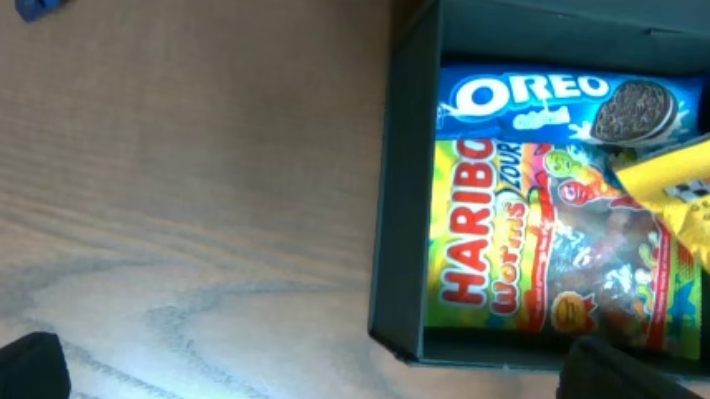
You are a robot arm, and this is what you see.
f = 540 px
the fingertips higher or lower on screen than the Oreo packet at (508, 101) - lower
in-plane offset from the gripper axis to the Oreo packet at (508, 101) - 11.3cm right, then 2.4cm down
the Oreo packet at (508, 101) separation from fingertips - 24.8cm
